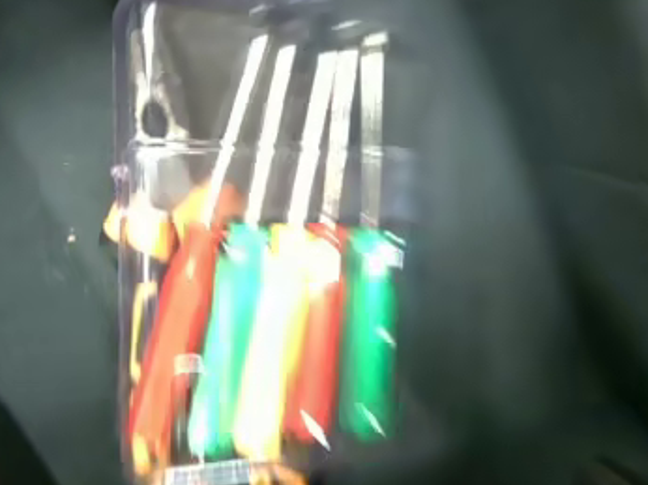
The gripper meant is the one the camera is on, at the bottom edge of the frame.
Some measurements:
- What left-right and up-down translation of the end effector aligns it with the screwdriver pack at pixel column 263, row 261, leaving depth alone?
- 0.003 m left and 0.010 m up
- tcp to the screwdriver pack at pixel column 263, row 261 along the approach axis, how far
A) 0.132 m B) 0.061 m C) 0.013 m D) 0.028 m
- B) 0.061 m
